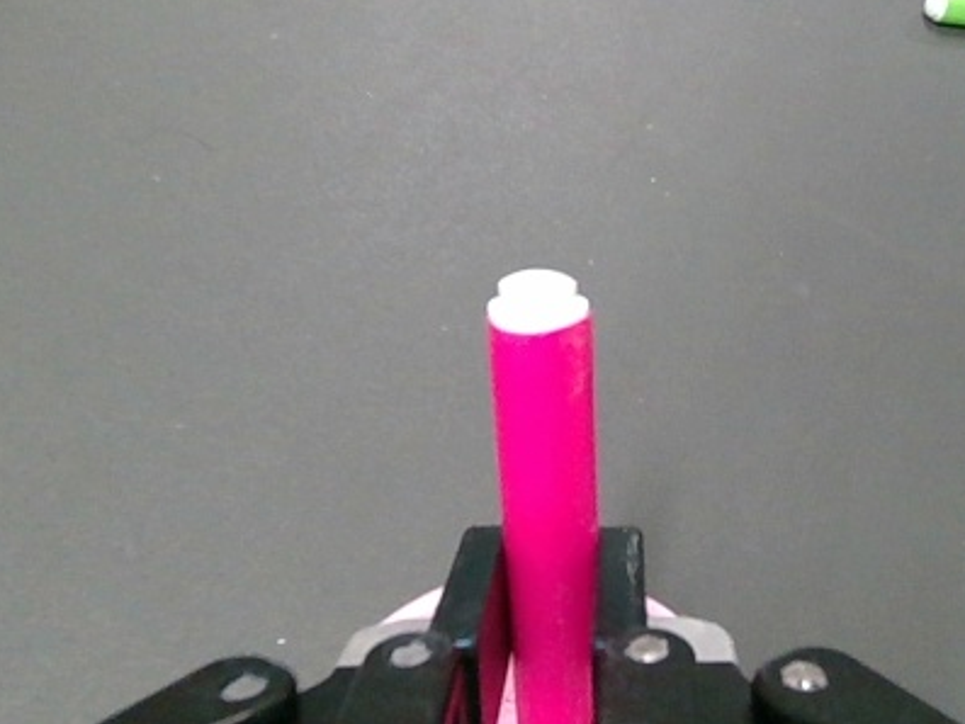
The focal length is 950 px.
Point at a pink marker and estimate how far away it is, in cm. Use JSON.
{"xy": [540, 319], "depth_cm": 12.4}
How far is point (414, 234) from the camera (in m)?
0.329
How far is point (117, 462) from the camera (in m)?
0.260
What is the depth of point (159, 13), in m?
0.354
